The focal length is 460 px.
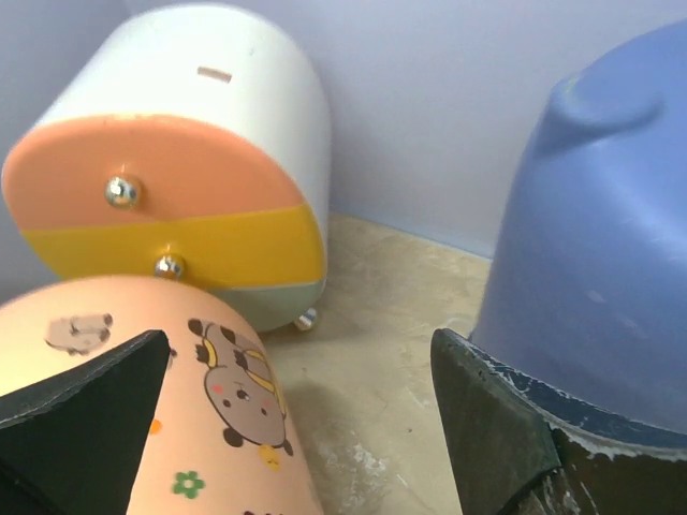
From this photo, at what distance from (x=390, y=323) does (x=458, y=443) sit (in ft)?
1.063

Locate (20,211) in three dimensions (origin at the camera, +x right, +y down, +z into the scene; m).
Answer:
(-0.226, -0.032, 0.311)

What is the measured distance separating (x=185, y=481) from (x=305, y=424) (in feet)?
0.719

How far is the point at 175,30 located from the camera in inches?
13.16

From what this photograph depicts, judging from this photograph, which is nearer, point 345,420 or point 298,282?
point 298,282

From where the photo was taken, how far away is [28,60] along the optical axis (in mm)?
428

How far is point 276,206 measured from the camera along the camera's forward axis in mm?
303

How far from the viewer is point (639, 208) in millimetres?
150

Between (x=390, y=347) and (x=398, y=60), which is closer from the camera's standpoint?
(x=398, y=60)

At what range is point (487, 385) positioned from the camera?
0.100m

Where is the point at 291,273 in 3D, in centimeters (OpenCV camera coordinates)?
(-4.0, 1.2, 35.2)

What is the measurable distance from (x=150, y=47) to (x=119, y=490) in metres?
0.305

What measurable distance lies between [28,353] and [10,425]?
0.172 meters

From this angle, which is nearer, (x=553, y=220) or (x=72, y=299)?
(x=553, y=220)

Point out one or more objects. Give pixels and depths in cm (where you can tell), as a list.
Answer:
- large blue container [636, 247]: 14.8 cm
- white drum [185, 140]: 26.8 cm
- peach container [78, 354]

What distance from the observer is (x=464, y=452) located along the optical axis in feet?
0.378

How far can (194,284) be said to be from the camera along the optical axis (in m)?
0.360

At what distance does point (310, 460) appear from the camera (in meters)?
0.370
